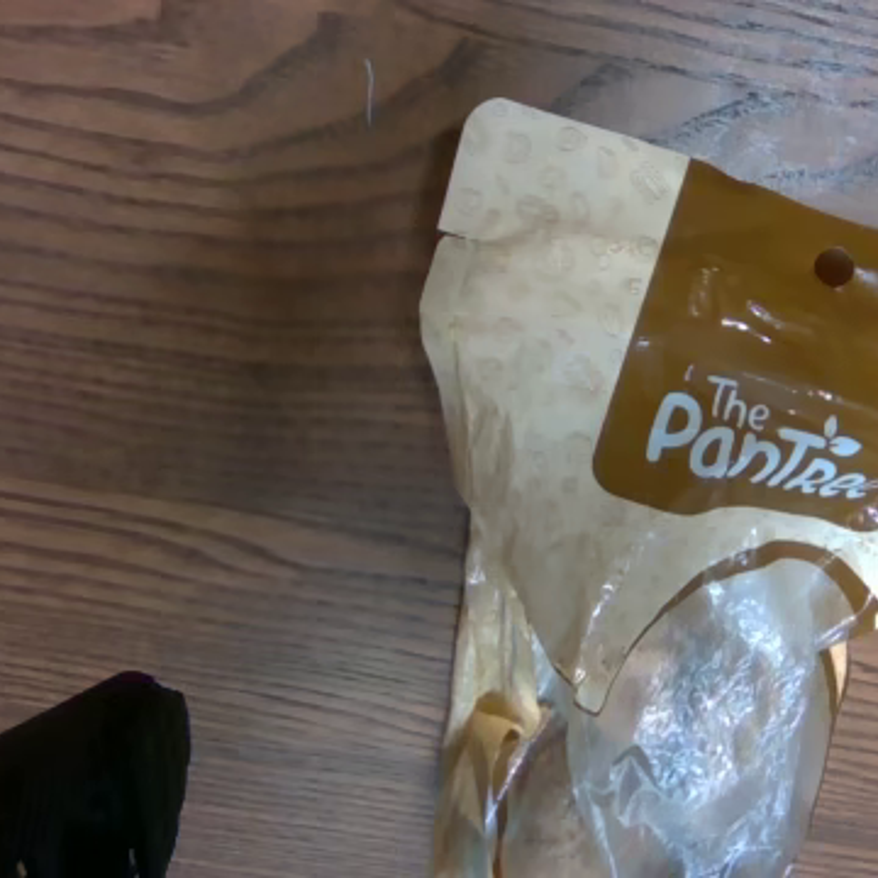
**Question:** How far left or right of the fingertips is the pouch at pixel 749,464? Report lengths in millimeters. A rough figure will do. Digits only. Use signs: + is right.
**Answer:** 37

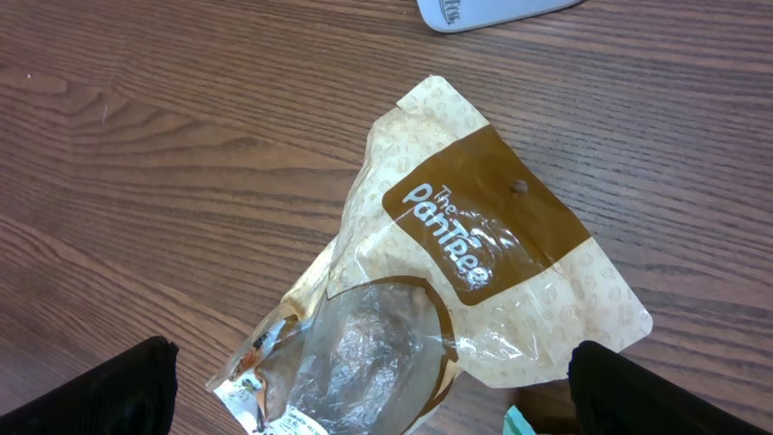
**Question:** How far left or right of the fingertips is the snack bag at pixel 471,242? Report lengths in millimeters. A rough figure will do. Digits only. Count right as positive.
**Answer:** 38

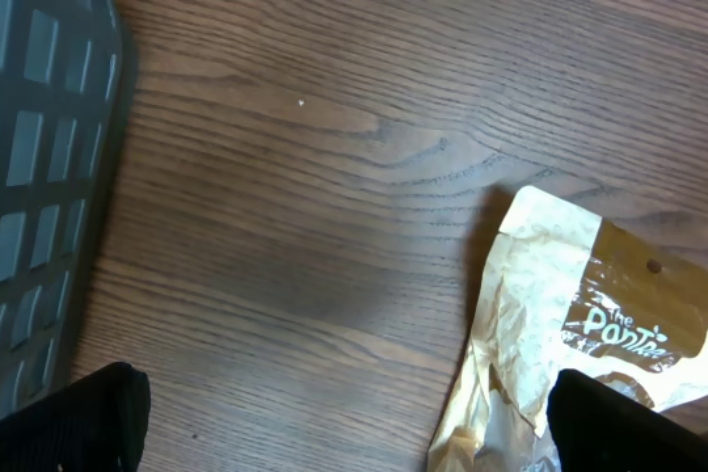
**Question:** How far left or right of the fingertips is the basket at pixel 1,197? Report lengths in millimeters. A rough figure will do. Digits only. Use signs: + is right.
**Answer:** -122

